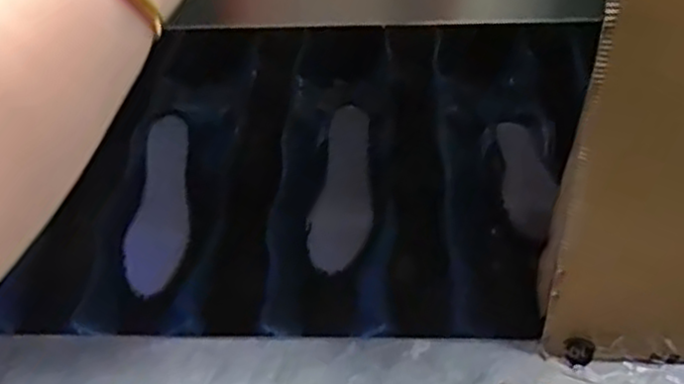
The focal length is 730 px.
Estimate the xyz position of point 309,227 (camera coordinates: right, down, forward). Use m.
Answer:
(-0.035, 0.038, 0.787)

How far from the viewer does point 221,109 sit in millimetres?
979

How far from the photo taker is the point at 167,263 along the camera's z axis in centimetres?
78.0

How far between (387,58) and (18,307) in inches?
22.32

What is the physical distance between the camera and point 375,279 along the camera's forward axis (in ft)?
2.519

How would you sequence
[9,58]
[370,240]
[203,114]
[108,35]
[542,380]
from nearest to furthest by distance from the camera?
[9,58]
[108,35]
[542,380]
[370,240]
[203,114]

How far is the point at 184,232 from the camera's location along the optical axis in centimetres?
78.6

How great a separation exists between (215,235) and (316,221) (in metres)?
0.113

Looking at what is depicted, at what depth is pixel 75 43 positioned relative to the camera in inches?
9.95

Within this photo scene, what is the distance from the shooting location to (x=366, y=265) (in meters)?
0.784

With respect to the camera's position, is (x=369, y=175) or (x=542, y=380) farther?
(x=369, y=175)

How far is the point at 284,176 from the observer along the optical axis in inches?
34.81

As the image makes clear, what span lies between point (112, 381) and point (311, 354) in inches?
7.05

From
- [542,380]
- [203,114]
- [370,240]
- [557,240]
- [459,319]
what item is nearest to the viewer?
[557,240]

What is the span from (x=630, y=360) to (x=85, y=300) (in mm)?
539

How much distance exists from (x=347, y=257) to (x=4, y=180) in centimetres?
56.7

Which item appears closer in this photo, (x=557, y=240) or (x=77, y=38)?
(x=77, y=38)

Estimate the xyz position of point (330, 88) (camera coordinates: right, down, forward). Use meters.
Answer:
(-0.016, -0.146, 1.031)

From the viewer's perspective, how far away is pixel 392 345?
65.8 cm

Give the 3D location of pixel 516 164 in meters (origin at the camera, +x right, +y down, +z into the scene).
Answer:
(0.193, -0.030, 0.808)

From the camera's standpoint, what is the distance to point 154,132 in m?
0.839

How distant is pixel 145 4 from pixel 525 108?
738 mm
